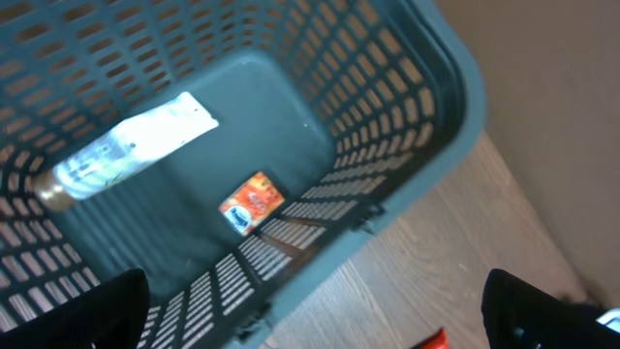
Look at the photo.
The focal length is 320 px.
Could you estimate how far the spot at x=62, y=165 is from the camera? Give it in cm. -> approx. 36 cm
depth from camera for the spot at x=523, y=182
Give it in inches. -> approx. 24 in
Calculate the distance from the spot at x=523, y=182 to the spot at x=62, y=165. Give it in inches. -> approx. 29 in
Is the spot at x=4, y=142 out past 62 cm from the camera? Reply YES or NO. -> NO
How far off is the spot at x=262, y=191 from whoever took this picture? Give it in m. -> approx. 0.43 m
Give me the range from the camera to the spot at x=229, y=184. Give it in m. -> approx. 0.44 m
